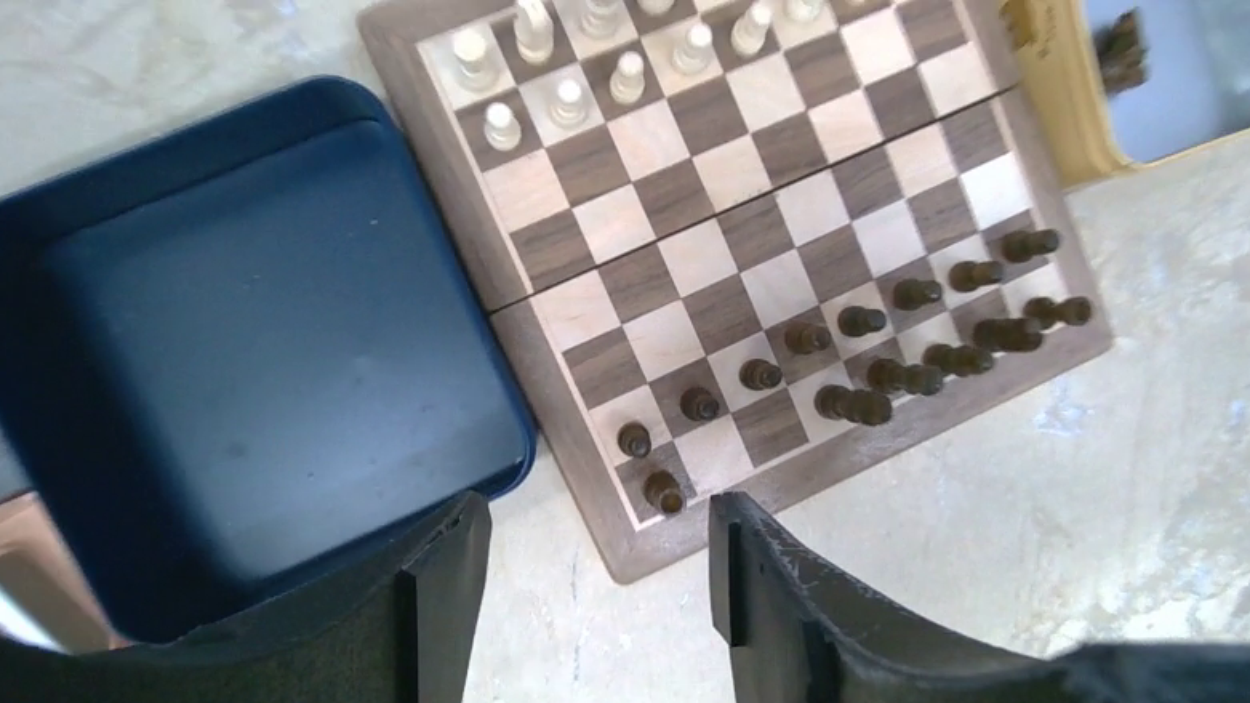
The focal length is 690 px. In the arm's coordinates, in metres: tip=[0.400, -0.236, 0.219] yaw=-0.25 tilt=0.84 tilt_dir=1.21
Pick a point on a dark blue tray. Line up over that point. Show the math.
Dark blue tray: pixel (226, 340)
Where the gripper would land: (578, 444)
Gap right in the picture ≈ -0.165 m
Gap up in the picture ≈ 0.048 m
Picture right, in the arm's axes = (cos(yaw), sin(yaw)) = (cos(-0.25), sin(-0.25)) = (0.969, -0.247)
Picture up, in the arm's axes = (-sin(yaw), cos(yaw)) = (0.247, 0.969)
Move = gap right × picture right + gap up × picture up = -0.165 × (0.969, -0.247) + 0.048 × (0.247, 0.969) = (-0.148, 0.087) m
New position = tip + move = (0.400, -0.236) + (-0.148, 0.087) = (0.252, -0.149) m
Length of the move = √((-0.148)² + 0.087²) = 0.172 m
Lined up before moving (within 0.02 m)? 0.172 ≥ 0.02, so no
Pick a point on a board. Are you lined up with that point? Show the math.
Board: pixel (825, 168)
Where the gripper would land: (578, 444)
Gap right in the picture ≈ 0.117 m
Gap up in the picture ≈ 0.132 m
Picture right, in the arm's axes = (cos(yaw), sin(yaw)) = (cos(-0.25), sin(-0.25)) = (0.969, -0.247)
Picture up, in the arm's axes = (-sin(yaw), cos(yaw)) = (0.247, 0.969)
Move = gap right × picture right + gap up × picture up = 0.117 × (0.969, -0.247) + 0.132 × (0.247, 0.969) = (0.146, 0.099) m
New position = tip + move = (0.400, -0.236) + (0.146, 0.099) = (0.546, -0.137) m
Length of the move = √(0.146² + 0.099²) = 0.176 m
Lined up (within 0.02 m)? 0.176 ≥ 0.02, so no
